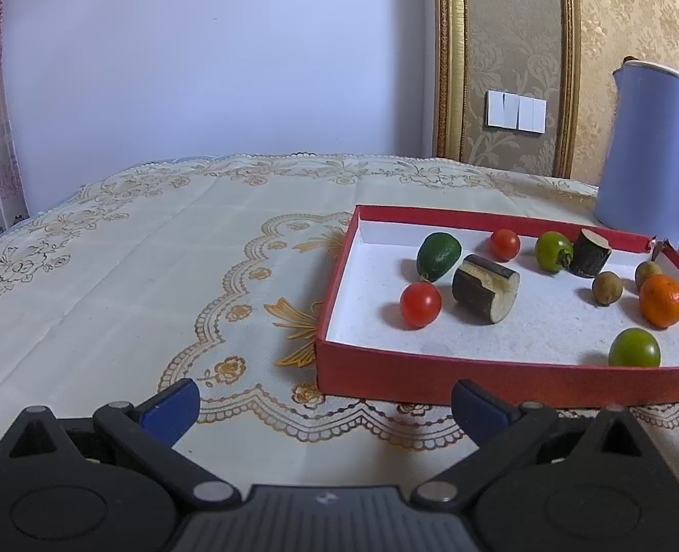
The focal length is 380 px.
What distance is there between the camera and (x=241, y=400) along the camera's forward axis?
18.0 cm

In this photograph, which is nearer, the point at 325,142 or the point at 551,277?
the point at 551,277

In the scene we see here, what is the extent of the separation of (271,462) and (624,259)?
0.366m

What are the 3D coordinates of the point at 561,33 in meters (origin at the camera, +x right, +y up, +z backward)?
(0.585, 0.639, -0.725)

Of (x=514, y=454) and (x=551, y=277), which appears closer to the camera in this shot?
(x=514, y=454)

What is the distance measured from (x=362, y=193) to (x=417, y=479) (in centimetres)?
38.3

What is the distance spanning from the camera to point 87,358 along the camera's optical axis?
0.201m

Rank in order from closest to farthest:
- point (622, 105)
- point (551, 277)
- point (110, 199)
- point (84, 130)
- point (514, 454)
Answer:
point (514, 454), point (551, 277), point (622, 105), point (110, 199), point (84, 130)

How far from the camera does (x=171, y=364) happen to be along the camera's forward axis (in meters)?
0.203

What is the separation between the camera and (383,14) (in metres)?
0.788

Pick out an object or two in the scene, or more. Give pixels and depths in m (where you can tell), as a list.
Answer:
- blue kettle (655, 154)
- green round fruit (634, 347): 0.166 m
- green avocado (439, 255): 0.268 m
- red tray (489, 381)

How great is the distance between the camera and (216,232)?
36.9 centimetres

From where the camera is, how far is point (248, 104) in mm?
878

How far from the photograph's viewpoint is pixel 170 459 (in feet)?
0.217

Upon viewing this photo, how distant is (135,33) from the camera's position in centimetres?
74.8

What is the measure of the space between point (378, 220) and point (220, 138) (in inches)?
29.06

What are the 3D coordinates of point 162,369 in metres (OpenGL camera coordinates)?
(-0.101, -0.053, -0.199)

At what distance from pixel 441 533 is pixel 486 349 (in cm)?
17.9
